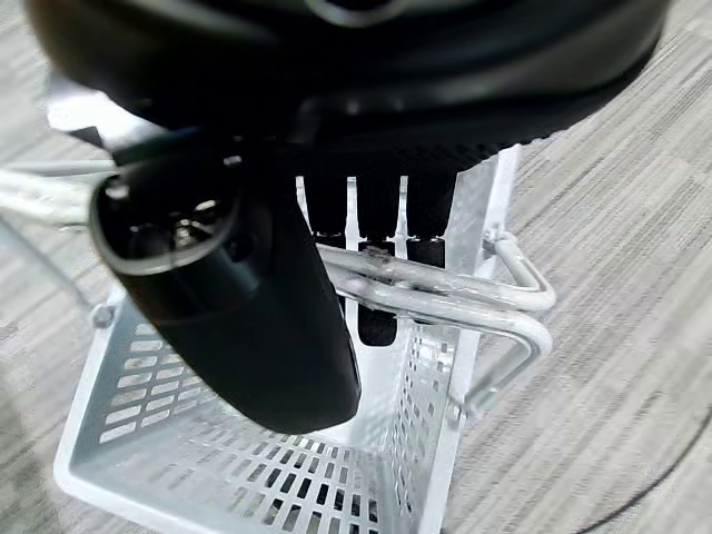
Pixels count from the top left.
I'd like to know how much farther the spot at pixel <619, 145> is than the spot at pixel <619, 247> from where the camera is. Answer in inches.
4.4 inches.
Could you check if the spot at pixel <45, 477> is closer to the camera than 10 inches? (Y/N)
N.
How far into the scene is the spot at pixel <689, 401>, counting from the camera? Answer in inches.
20.9 inches.
Is the spot at pixel <669, 183> nearer the camera than the spot at pixel <445, 316>, or is it the reverse?
The spot at pixel <445, 316>.
Give me the depth of the spot at pixel <582, 405>. Answer in inches.
21.7 inches.
